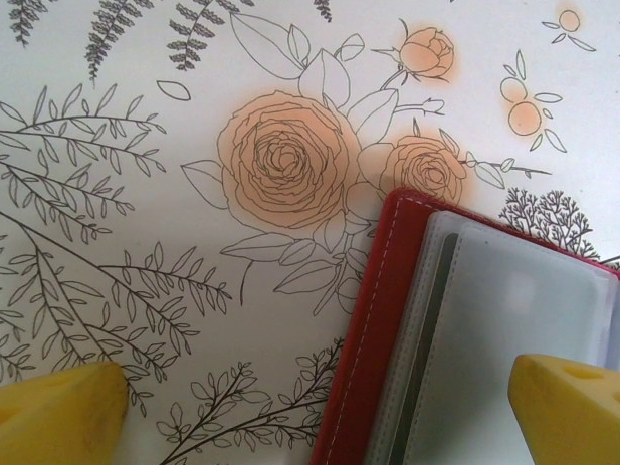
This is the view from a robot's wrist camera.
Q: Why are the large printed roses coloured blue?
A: The roses aren't blue; they are coloured a soft orange.
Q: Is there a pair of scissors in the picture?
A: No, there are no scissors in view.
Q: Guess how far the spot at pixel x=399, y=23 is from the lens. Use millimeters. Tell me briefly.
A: 121 millimetres.
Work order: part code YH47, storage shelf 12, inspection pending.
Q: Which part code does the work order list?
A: Part code YH47
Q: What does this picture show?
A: A red stitched holder with clear plastic sleeves lies on a white surface printed with orange flowers and black leafy branches, between two yellow gripper fingers.
